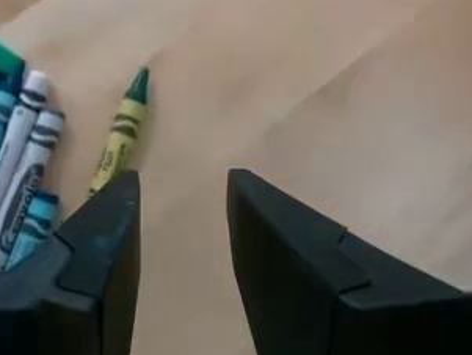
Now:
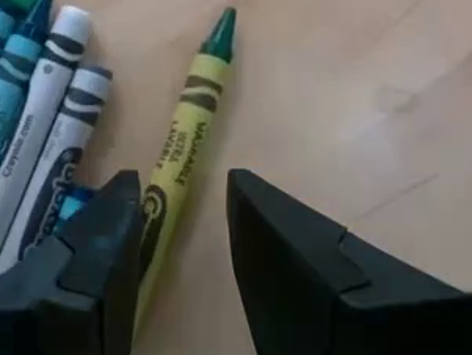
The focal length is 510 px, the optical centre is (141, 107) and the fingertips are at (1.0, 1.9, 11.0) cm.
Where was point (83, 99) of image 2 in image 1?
[44, 132]
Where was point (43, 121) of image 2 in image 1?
[16, 147]
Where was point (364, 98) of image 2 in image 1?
[242, 126]
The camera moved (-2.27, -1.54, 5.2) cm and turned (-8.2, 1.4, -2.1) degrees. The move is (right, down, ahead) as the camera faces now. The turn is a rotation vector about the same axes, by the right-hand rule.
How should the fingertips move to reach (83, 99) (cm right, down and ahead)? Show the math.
Same point in image 1: (44, 132)
Lens distortion: small
Without the rotation = (44, 132) rotated by (8.2, -1.4, 2.1) degrees = (31, 55)
Shift in x = 31 − 83 = -52 px
Pixels from centre = 31 − 141 = -110 px
Depth = (focal length × move right − pixels from centre × move ahead) / shift = (510 × (-2.27) − (-110) × 5.2) / (-52) = (-1157.7 − (-572)) / (-52) = -585.7 / (-52) = 11.3 cm
Right of the camera = (x − centre x) × depth / focal length = (83 − 141) × 11.3 / 510 = -1.3 cm
Down from the camera = (y − centre y) × depth / focal length = (99 − 107) × 11.3 / 510 = -0.2 cm
Offset = (right, down, depth) − fingertips = (-1.3, -0.2, 11.3) − (1.0, 1.9, 11.0) = (-2.3, -2.1, 0.3) cm
If I closed now, would that point be between the fingertips? no
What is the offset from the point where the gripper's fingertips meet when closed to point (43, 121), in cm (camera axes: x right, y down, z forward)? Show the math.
Same point in image 1: (16, 147)
Lens distortion: small
Without the rotation = (16, 147) rotated by (8.2, -1.4, 2.1) degrees = (3, 69)
Shift in y = 69 − 121 = -52 px
Pixels from centre = 69 − 107 = -38 px
Depth = (focal length × move down − pixels from centre × move ahead) / shift = (510 × (-1.54) − (-38) × 5.2) / (-52) = (-785.4 − (-197.6)) / (-52) = -587.8 / (-52) = 11.3 cm
Right of the camera = (x − centre x) × depth / focal length = (43 − 141) × 11.3 / 510 = -2.2 cm
Down from the camera = (y − centre y) × depth / focal length = (121 − 107) × 11.3 / 510 = 0.3 cm
Offset = (right, down, depth) − fingertips = (-2.2, 0.3, 11.3) − (1.0, 1.9, 11.0) = (-3.2, -1.6, 0.3) cm
If I closed now, would that point be between the fingertips? maybe
